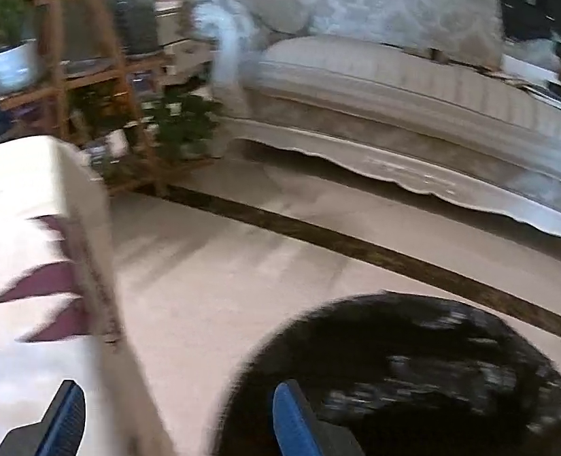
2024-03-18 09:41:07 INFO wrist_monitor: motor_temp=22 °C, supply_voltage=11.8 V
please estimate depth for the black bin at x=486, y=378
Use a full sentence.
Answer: Measured from the camera, the black bin at x=486, y=378 is 273 millimetres away.
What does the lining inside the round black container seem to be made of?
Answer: Thin black plastic
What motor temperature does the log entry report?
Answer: The log entry reports a motor temperature of 22 °C.
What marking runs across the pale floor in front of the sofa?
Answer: A dark brown stripe runs across the pale floor.
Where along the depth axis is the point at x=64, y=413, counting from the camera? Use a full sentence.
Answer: From the viewpoint of this photo, the point at x=64, y=413 is 85 millimetres away.
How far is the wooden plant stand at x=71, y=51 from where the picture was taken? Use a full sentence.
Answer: The wooden plant stand at x=71, y=51 has a depth from the camera of 1083 millimetres.
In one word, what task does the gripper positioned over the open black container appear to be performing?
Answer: Disposal
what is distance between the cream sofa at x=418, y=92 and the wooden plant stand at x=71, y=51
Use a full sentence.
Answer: distance from the cream sofa at x=418, y=92 to the wooden plant stand at x=71, y=51 is roughly 1076 millimetres
